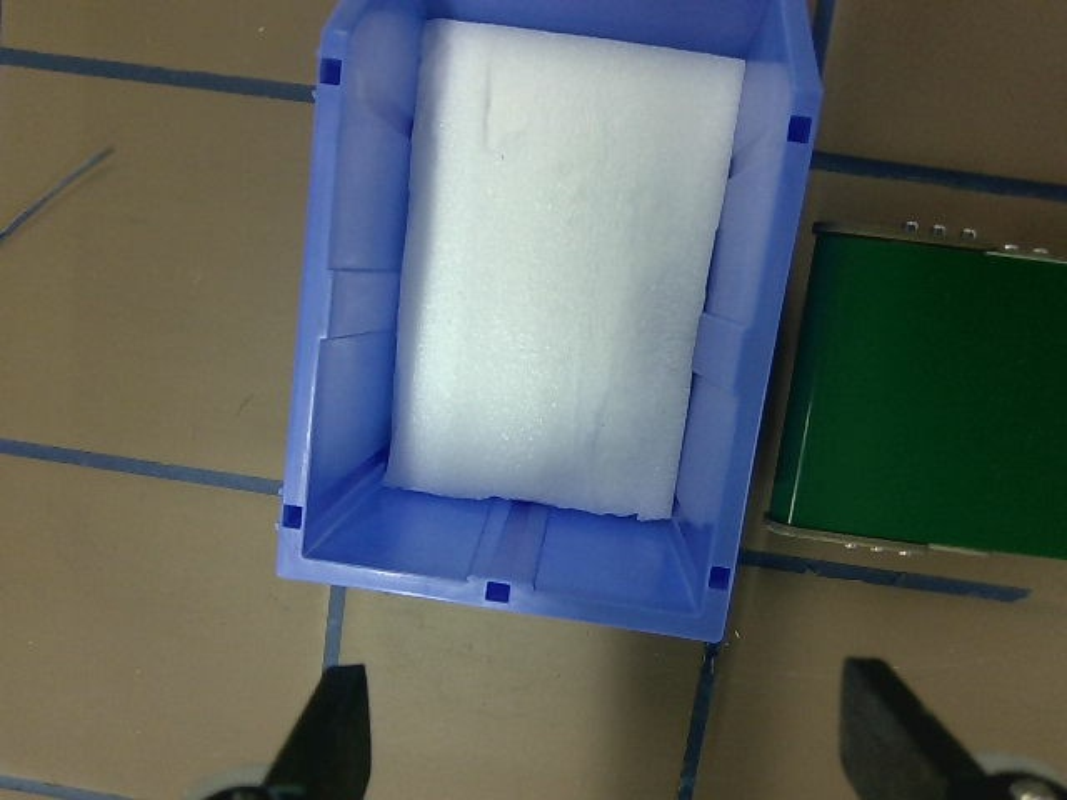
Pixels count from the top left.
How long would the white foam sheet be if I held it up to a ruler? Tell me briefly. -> It measures roughly 25.5cm.
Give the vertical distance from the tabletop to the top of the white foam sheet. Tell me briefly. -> Its top is 3.3cm up.
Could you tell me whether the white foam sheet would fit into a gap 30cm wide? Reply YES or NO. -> YES
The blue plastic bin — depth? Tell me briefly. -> About 38.2cm from the camera.
